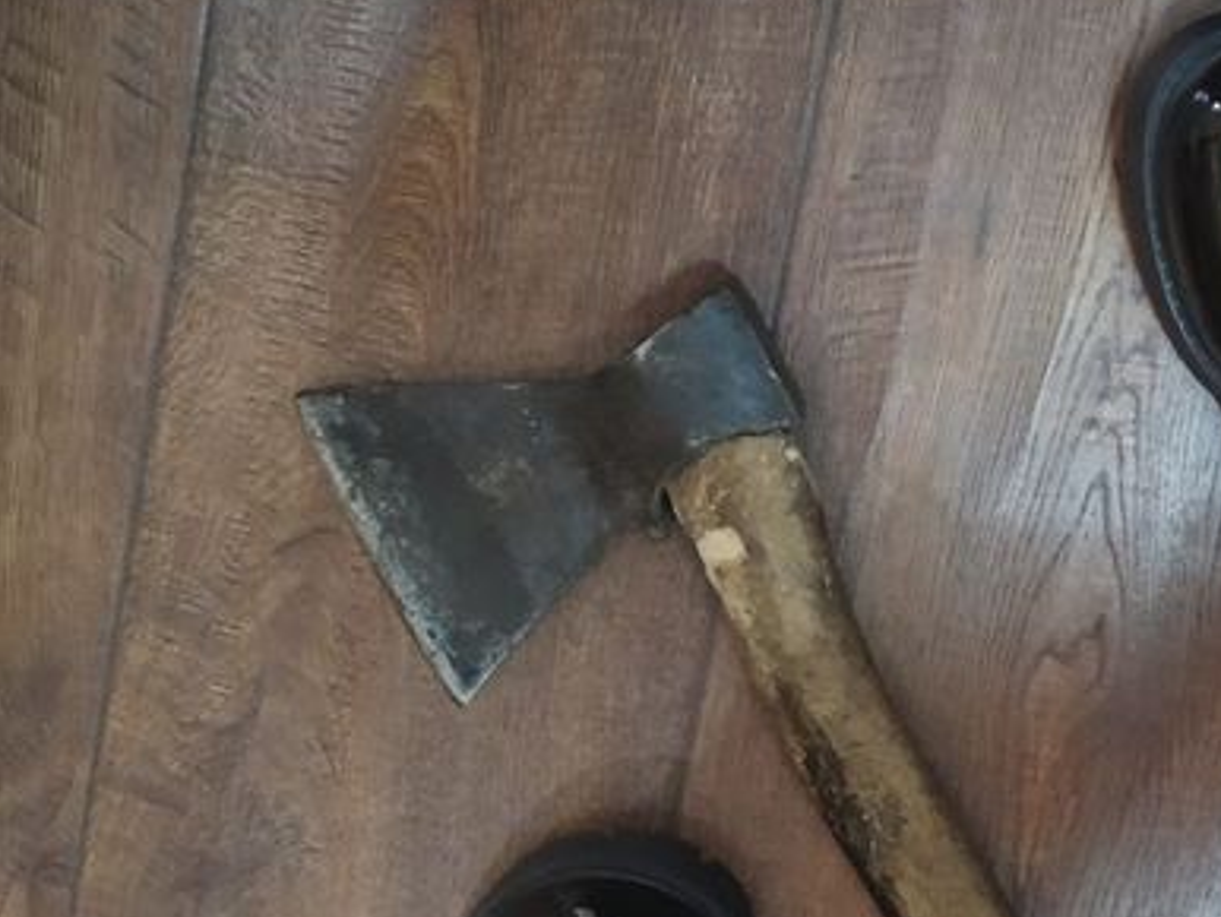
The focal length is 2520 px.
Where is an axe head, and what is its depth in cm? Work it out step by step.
Location: (533, 472)
Edges: (374, 554), (767, 352)
Apparent size = sqrt((767 - 374)^2 + (554 - 352)^2) = 442 px
True size ≈ 13.6 cm
Distance = focal length * true size / apparent size = 2520 * 13.6 / 442 = 77.5 cm
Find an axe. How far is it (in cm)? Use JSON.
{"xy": [782, 599], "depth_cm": 77.8}
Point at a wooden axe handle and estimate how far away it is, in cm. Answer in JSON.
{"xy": [934, 871], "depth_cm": 78.1}
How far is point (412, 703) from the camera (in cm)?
80.7
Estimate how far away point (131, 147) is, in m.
0.78
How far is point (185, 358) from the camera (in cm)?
79.1
